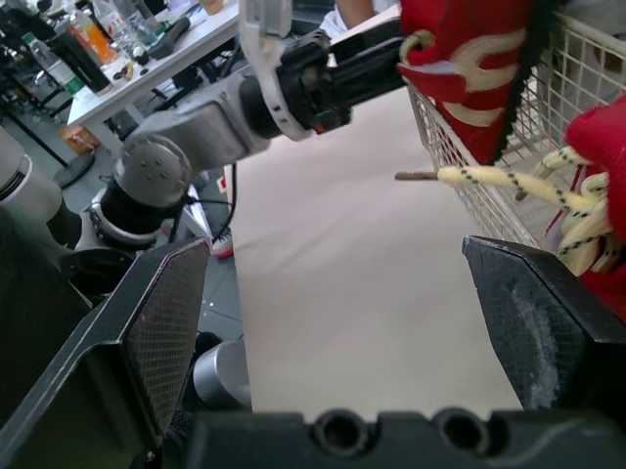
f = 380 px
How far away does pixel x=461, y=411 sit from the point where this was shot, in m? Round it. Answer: Approx. 0.05 m
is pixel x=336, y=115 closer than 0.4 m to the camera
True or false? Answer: True
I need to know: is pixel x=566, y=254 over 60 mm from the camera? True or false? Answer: True
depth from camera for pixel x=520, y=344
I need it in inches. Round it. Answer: Approx. 3 in
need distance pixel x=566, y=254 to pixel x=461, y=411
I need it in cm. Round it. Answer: Approx. 9 cm
